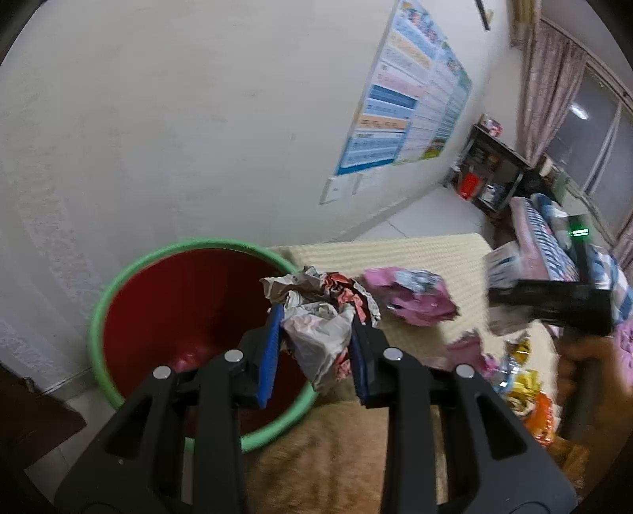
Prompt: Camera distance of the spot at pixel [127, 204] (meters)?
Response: 0.292

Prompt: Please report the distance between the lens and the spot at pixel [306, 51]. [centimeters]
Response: 32.9

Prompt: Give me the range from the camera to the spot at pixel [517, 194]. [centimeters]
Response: 168.6

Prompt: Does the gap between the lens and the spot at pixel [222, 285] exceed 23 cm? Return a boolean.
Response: true

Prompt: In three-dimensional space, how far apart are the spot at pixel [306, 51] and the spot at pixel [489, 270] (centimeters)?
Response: 45.1

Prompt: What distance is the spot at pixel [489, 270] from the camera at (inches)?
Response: 9.8

